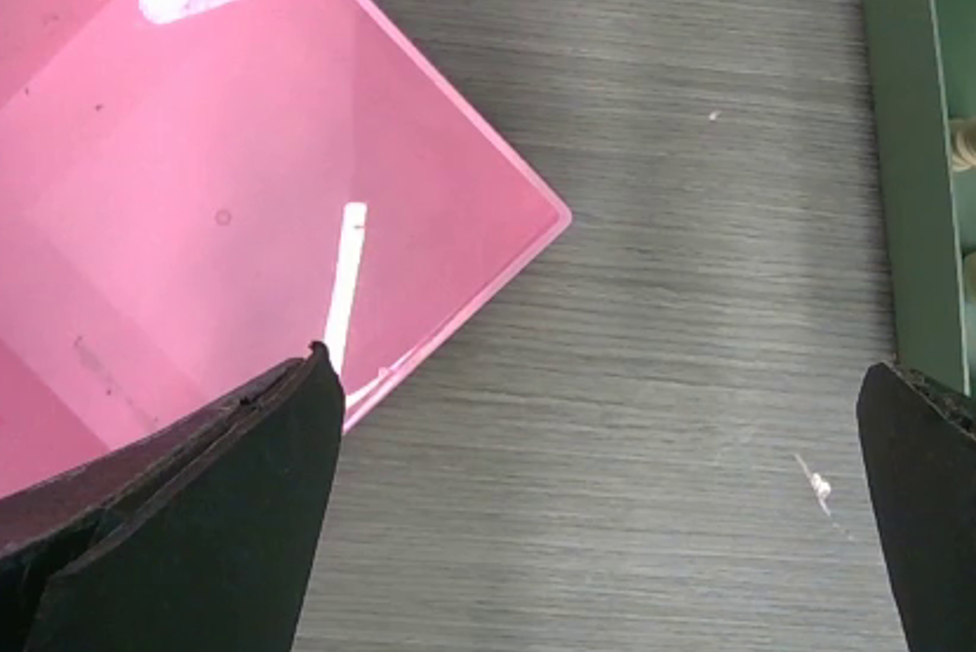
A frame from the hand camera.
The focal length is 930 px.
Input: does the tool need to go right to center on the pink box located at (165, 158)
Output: No
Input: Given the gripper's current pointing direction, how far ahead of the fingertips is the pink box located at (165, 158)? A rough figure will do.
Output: Looks like 0.13m.
